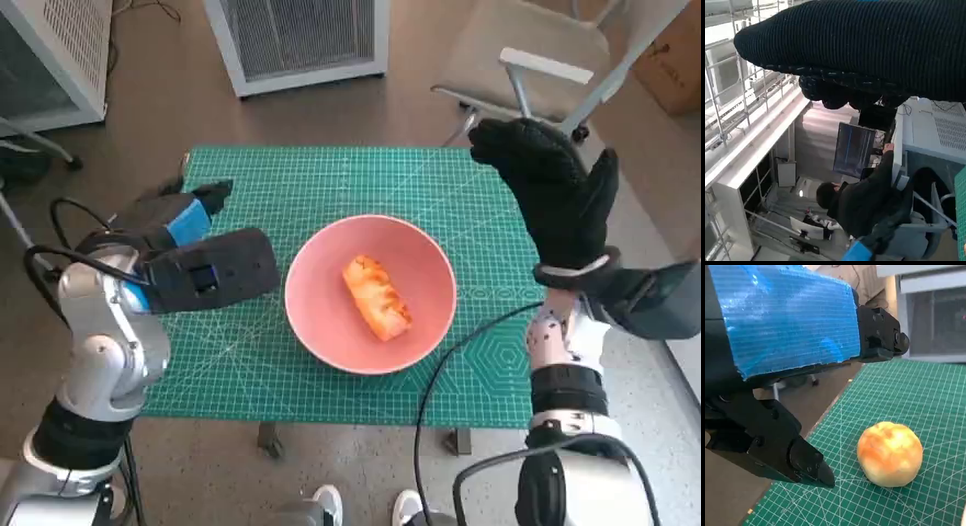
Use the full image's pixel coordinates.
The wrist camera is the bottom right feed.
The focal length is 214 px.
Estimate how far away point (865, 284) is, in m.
2.20
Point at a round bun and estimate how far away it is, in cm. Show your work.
Position in the image: (891, 453)
Endpoints: (889, 421), (889, 487)
Apparent size = 487 - 421 = 66 px
Real size ≈ 7.4 cm
Distance = focal length · real size / apparent size = 214 · 7.4 / 66 = 24.0 cm
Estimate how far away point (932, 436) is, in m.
0.28
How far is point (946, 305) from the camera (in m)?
1.27
